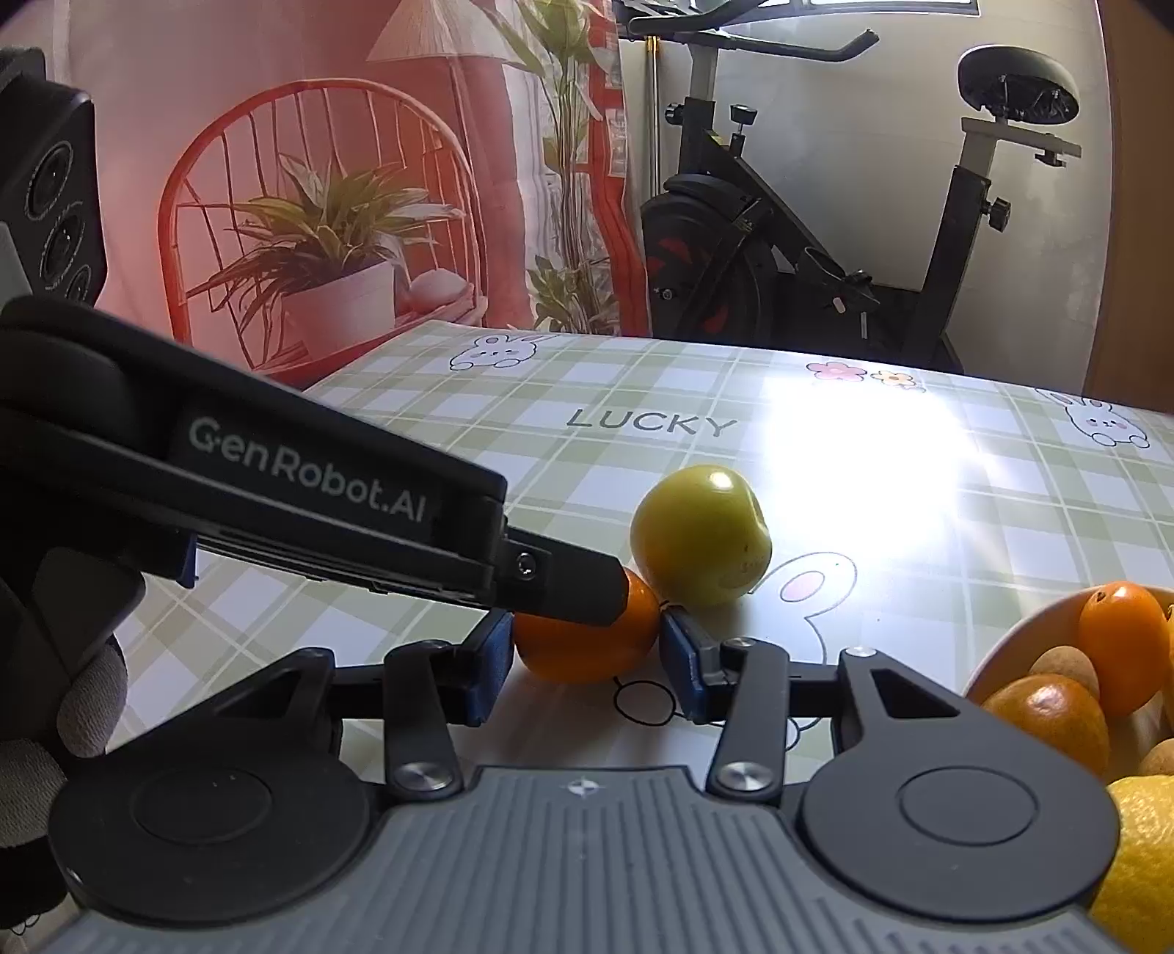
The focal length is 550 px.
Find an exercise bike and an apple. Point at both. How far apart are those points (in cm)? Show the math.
Exercise bike: at (715, 230), depth ≈ 100.6 cm
Apple: at (698, 528), depth ≈ 16.0 cm
Gap across the image ≈ 57.9 cm
Depth gap = 100.6 - 16.0 = 84.6 cm
Total distance = √(gap across the image² + depth gap²) = √(57.9² + 84.6²) = 102.5 cm
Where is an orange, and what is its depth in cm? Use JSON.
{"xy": [556, 650], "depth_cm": 12.9}
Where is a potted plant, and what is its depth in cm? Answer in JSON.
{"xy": [328, 256], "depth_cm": 52.7}
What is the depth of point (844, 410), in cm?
28.1
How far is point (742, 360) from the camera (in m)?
0.354
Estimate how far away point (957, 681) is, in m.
0.135
